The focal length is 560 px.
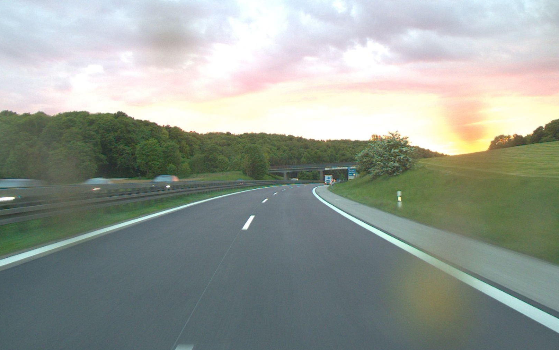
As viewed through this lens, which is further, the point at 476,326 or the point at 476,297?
the point at 476,297

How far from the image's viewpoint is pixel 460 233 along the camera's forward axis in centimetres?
1532

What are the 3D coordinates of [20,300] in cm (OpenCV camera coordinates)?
(-316, 145, 688)

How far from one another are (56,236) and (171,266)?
5.22 metres

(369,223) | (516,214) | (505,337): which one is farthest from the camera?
(369,223)

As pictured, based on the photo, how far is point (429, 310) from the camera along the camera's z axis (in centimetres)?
649

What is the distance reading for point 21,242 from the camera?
11852 millimetres

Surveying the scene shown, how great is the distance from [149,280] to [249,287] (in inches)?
61.2

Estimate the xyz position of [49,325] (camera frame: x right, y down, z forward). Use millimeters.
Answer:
(-2346, 1462, 5737)

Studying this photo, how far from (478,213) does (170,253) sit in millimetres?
10808

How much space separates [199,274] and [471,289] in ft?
13.3

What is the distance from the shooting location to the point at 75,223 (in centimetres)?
1573

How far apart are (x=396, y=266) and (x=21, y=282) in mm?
5949

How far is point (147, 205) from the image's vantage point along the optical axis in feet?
85.6

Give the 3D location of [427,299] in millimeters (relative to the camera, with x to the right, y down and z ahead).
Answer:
(1880, 1507, 7070)

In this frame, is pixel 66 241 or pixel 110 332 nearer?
pixel 110 332

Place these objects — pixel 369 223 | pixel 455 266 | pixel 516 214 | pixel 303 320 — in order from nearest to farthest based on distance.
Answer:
pixel 303 320, pixel 455 266, pixel 516 214, pixel 369 223

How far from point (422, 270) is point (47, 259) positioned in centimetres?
662

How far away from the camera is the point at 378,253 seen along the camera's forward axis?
11.3 m

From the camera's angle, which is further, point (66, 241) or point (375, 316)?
point (66, 241)

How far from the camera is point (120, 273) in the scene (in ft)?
28.6

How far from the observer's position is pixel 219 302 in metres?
6.77

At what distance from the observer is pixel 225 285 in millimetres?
7853
